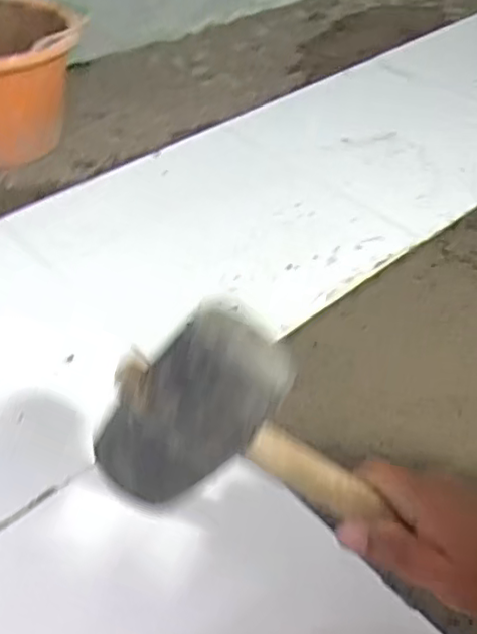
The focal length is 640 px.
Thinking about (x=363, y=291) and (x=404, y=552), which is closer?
(x=404, y=552)

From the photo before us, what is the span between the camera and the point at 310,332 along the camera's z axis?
74.2 cm

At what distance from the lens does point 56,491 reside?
1.902 ft

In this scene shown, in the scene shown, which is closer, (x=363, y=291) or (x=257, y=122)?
(x=363, y=291)

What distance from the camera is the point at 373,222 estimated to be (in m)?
0.90

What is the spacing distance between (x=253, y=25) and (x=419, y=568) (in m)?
1.48

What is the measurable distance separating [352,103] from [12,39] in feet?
2.04

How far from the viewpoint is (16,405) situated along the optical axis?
2.121ft

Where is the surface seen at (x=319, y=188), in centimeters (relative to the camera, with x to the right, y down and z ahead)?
(11.8, -19.0, 95.7)

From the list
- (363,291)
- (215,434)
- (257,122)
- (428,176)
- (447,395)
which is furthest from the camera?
(257,122)

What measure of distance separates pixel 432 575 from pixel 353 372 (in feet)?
1.08

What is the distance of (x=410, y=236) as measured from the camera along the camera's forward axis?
899 millimetres

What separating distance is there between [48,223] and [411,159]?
583 millimetres

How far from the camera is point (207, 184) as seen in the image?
965 millimetres

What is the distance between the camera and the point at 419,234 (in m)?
0.91

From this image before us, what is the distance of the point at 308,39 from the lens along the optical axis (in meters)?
1.58

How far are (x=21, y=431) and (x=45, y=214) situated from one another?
0.33 meters

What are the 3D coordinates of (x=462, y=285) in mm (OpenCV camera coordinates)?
(277, -39, 819)

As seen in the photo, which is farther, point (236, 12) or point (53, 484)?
point (236, 12)

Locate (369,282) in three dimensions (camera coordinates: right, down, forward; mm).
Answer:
(162, -42, 808)

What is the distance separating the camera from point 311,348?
0.72 meters

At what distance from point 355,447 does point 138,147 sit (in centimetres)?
74.1

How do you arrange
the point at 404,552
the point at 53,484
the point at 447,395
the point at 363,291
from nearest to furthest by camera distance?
the point at 404,552, the point at 53,484, the point at 447,395, the point at 363,291
